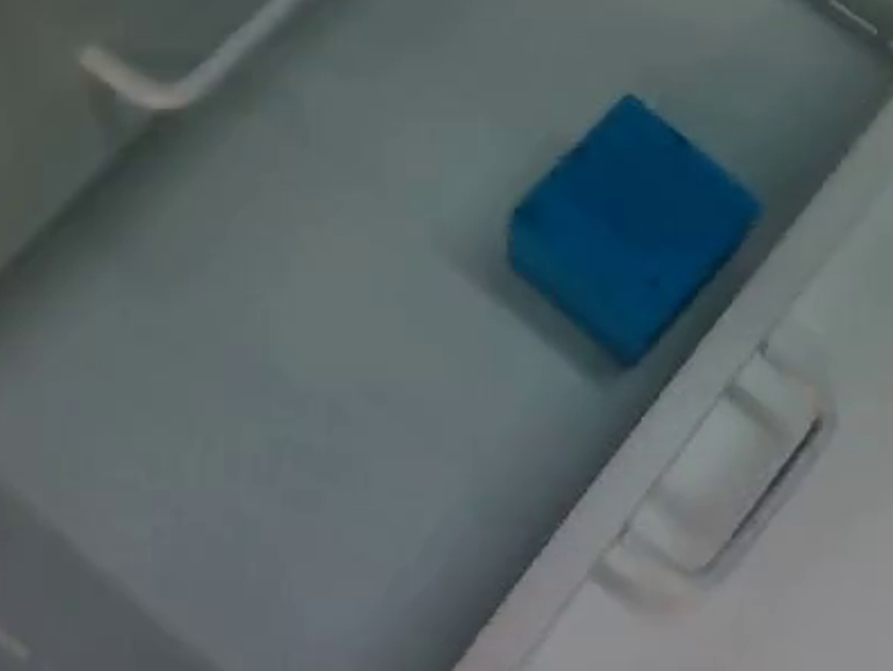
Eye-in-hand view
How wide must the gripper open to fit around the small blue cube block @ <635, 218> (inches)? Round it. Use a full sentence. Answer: To fit around the small blue cube block @ <635, 218>, the fingers should spread 2 inches.
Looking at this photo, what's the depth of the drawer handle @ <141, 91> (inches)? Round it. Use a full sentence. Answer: The range from the camera to the drawer handle @ <141, 91> is 12 inches.
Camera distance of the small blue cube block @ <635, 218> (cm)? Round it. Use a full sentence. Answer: The z-distance from the camera to the small blue cube block @ <635, 218> is 38 centimetres.
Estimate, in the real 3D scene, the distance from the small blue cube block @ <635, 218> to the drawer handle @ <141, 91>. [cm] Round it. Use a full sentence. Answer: A string stretched from the small blue cube block @ <635, 218> to the drawer handle @ <141, 91> would measure 13 centimetres.
